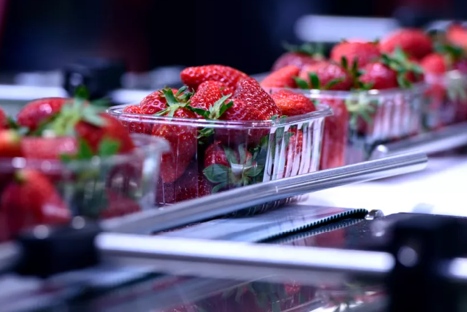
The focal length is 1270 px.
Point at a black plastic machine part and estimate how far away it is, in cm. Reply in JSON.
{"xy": [58, 249], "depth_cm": 67.2}
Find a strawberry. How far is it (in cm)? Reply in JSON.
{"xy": [176, 134], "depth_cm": 91.3}
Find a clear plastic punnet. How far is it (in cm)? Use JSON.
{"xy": [230, 151], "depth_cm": 91.3}
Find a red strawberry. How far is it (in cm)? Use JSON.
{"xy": [28, 205], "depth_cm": 71.9}
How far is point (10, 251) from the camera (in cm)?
66.8
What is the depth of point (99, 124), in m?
0.760
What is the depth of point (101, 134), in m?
0.758
